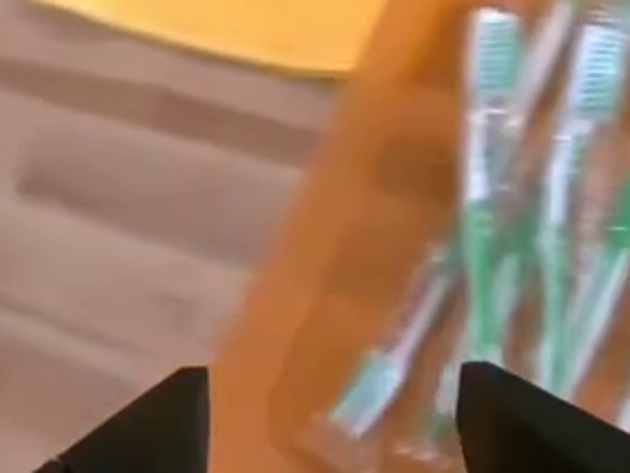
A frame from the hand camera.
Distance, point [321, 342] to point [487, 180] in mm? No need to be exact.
85

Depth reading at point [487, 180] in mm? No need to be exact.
258

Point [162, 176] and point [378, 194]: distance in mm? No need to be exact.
88

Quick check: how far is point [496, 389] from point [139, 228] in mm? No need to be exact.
225

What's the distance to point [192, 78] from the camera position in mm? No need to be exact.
302

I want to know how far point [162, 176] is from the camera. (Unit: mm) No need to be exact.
299

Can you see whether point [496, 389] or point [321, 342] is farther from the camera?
point [321, 342]

